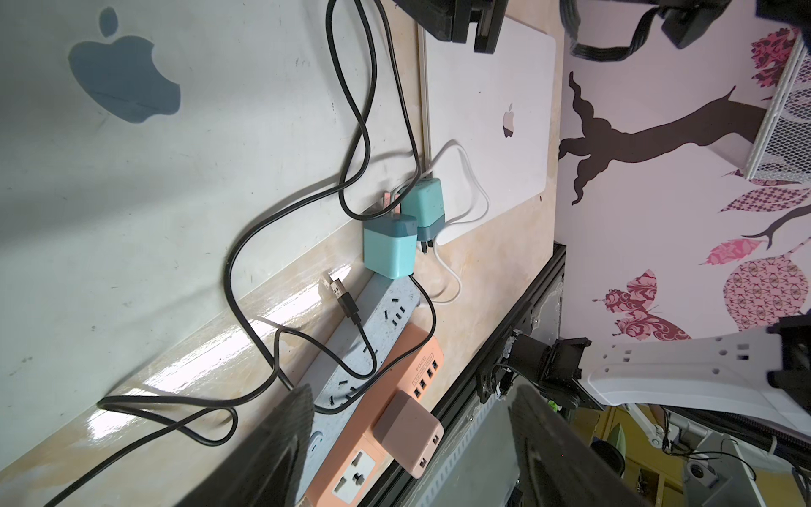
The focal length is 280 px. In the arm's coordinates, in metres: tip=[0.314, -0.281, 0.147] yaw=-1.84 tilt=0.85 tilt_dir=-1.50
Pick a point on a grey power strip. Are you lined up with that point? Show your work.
Grey power strip: pixel (387, 301)
Spot straight below the gripper: (259, 297)
Error right in the image ≈ 0.089 m
Error up in the image ≈ -0.023 m
Image right, in the arm's axes = (cos(yaw), sin(yaw)) = (cos(-1.84), sin(-1.84)) = (-0.266, -0.964)
Image up, in the arm's axes = (-sin(yaw), cos(yaw)) = (0.964, -0.266)
Move = error right × image right + error up × image up = 0.089 × (-0.266, -0.964) + (-0.023) × (0.964, -0.266) = (-0.046, -0.080) m
Target = tip + move = (0.314, -0.281) + (-0.046, -0.080) = (0.268, -0.361) m
Length of the move = √((-0.046)² + (-0.080)²) = 0.092 m
Lined up (within 0.02 m)? 0.092 ≥ 0.02, so no
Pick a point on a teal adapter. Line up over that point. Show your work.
Teal adapter: pixel (390, 233)
Spot straight below the gripper: (259, 297)
Error right in the image ≈ 0.087 m
Error up in the image ≈ 0.032 m
Image right, in the arm's axes = (cos(yaw), sin(yaw)) = (cos(-1.84), sin(-1.84)) = (-0.266, -0.964)
Image up, in the arm's axes = (-sin(yaw), cos(yaw)) = (0.964, -0.266)
Move = error right × image right + error up × image up = 0.087 × (-0.266, -0.964) + 0.032 × (0.964, -0.266) = (0.008, -0.092) m
Target = tip + move = (0.314, -0.281) + (0.008, -0.092) = (0.322, -0.373) m
Length of the move = √(0.008² + (-0.092)²) = 0.092 m
Already lined up (within 0.02 m)? 0.092 ≥ 0.02, so no
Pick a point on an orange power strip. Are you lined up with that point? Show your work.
Orange power strip: pixel (353, 462)
Spot straight below the gripper: (259, 297)
Error right in the image ≈ 0.051 m
Error up in the image ≈ -0.149 m
Image right, in the arm's axes = (cos(yaw), sin(yaw)) = (cos(-1.84), sin(-1.84)) = (-0.266, -0.964)
Image up, in the arm's axes = (-sin(yaw), cos(yaw)) = (0.964, -0.266)
Move = error right × image right + error up × image up = 0.051 × (-0.266, -0.964) + (-0.149) × (0.964, -0.266) = (-0.157, -0.010) m
Target = tip + move = (0.314, -0.281) + (-0.157, -0.010) = (0.157, -0.291) m
Length of the move = √((-0.157)² + (-0.010)²) = 0.157 m
Lined up (within 0.02 m)? 0.157 ≥ 0.02, so no
